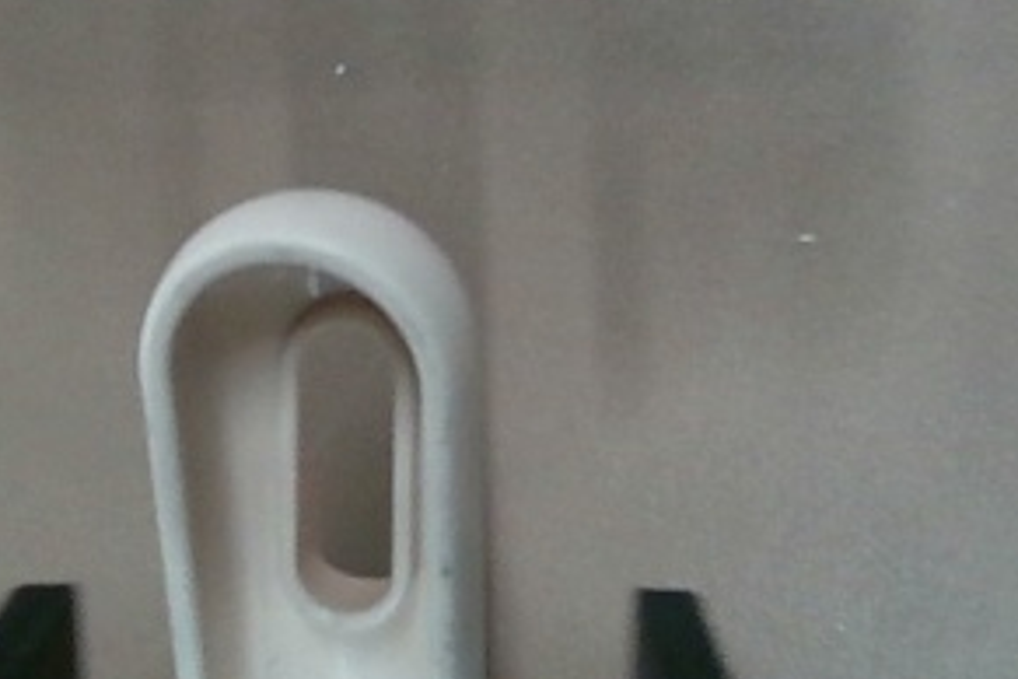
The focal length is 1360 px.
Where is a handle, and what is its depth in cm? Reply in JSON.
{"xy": [323, 593], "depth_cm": 13.7}
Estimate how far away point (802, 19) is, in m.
0.205
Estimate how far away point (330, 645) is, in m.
0.137
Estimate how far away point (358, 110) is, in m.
0.219
